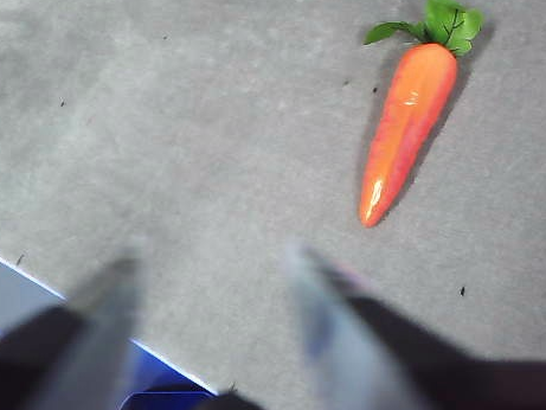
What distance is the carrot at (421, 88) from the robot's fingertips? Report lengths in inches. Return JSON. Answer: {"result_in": 11.5}
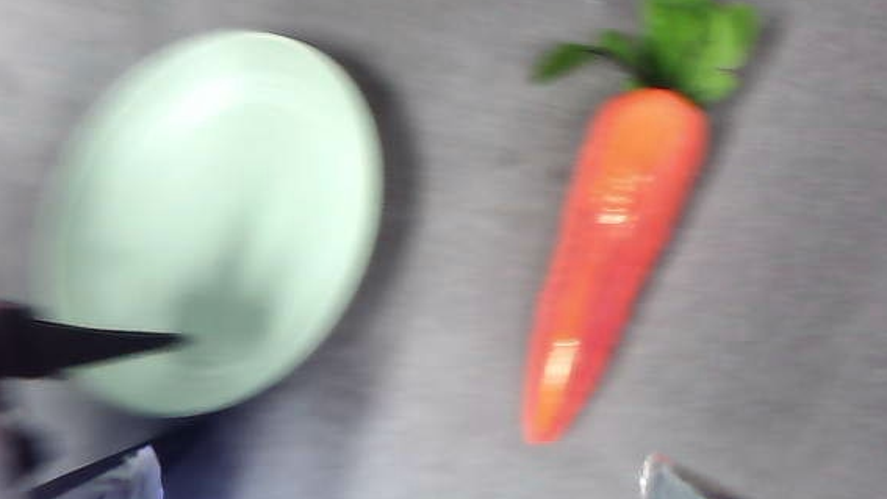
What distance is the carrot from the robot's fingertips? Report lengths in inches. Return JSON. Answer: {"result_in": 7.1}
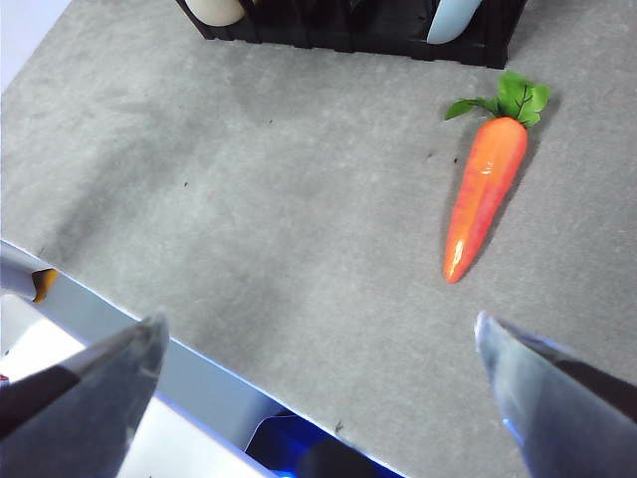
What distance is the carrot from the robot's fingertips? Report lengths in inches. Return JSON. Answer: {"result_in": 11.0}
